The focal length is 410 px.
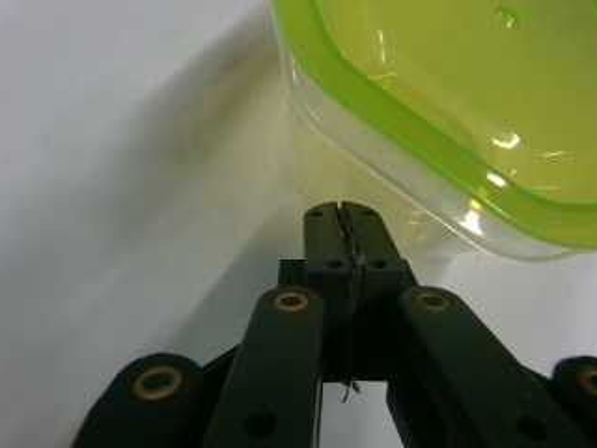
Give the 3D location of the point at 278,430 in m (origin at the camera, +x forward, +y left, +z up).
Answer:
(0.046, 0.002, -0.024)

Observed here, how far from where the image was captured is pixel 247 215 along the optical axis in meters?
0.121

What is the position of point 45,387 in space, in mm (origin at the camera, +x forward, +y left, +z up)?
(93, 58, -38)

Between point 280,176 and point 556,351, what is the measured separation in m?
0.104

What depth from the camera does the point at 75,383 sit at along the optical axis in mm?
94

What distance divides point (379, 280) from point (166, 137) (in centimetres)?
8.3

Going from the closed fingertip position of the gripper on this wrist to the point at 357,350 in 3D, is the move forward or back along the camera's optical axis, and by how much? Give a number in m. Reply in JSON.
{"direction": "back", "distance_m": 0.035}

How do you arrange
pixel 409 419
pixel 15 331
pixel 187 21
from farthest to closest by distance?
pixel 187 21 → pixel 15 331 → pixel 409 419

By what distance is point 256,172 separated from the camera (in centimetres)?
12.7

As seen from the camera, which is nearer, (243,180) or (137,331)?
(137,331)

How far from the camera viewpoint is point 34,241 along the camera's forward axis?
0.341ft

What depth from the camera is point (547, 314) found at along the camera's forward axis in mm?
132

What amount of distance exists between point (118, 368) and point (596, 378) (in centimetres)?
9.6

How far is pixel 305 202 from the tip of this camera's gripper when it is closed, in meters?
0.019

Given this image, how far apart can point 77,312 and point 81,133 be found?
0.173ft

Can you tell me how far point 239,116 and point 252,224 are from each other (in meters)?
0.039

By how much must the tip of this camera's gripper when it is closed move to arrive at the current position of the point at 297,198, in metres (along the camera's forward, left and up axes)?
(0.011, 0.010, 0.015)

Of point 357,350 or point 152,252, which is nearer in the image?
point 357,350

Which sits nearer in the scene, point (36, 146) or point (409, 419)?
point (409, 419)

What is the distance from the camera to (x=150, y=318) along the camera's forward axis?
4.07 inches

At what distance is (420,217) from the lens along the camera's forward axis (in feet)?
0.414

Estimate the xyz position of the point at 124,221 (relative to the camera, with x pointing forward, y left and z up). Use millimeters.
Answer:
(112, 48, 1)

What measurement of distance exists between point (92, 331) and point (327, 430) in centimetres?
6.4

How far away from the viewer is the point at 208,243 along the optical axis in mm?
115

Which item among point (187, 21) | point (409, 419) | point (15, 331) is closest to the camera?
point (409, 419)

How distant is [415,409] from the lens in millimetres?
69

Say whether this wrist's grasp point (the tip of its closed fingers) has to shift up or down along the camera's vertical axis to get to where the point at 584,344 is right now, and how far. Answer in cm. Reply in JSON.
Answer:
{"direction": "down", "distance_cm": 3.2}
